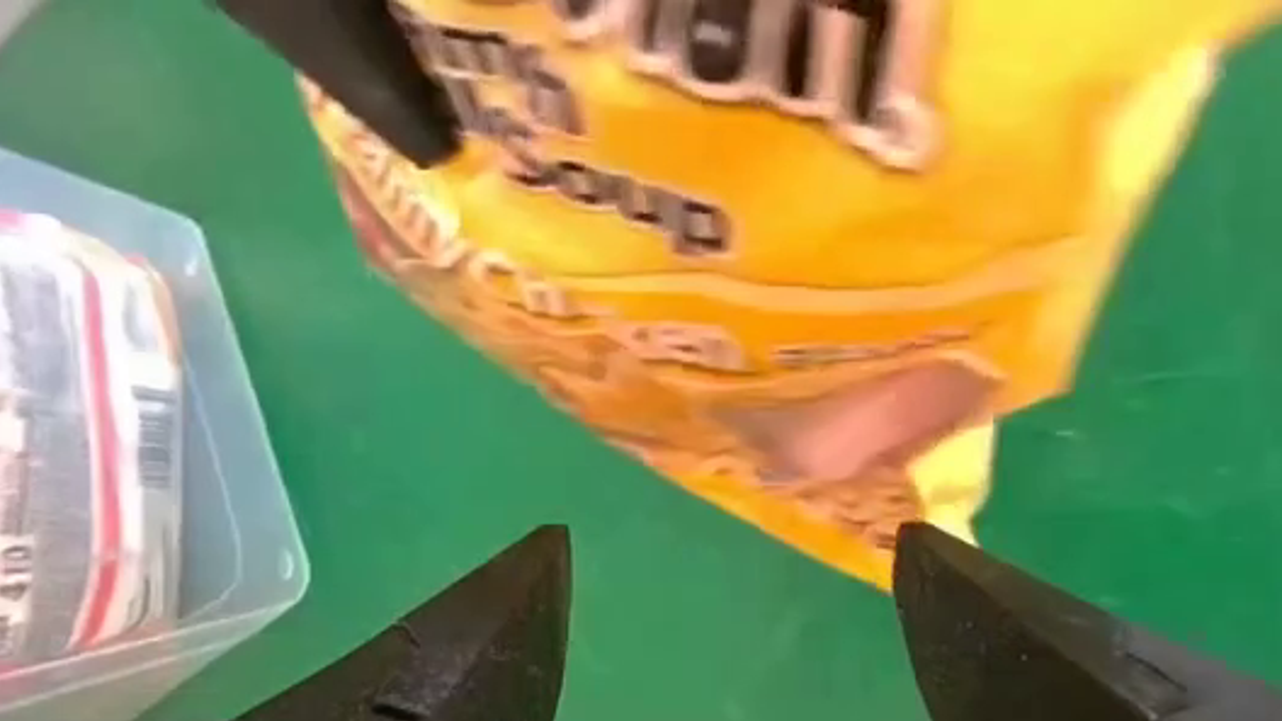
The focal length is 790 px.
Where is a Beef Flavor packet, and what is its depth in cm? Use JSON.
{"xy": [42, 365], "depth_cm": 20.3}
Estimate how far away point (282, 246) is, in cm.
25.0
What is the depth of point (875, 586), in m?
0.155
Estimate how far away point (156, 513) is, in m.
0.225
